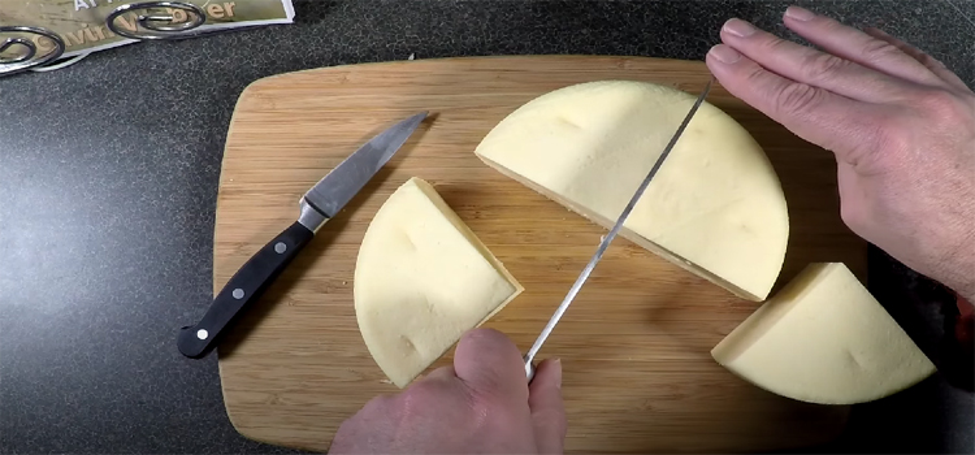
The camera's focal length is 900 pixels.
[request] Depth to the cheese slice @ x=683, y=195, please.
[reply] about 51.7 centimetres
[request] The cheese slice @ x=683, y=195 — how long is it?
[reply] about 17.5 centimetres
